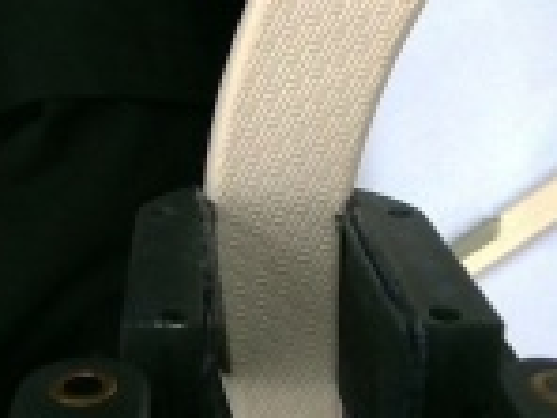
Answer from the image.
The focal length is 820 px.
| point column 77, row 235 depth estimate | 0.29 m |
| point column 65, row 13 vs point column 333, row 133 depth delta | 0.20 m |
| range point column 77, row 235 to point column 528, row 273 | 0.15 m |
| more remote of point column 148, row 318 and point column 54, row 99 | Point column 54, row 99 |
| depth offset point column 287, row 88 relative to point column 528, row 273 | -0.16 m |
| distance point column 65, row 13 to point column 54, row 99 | 0.03 m |
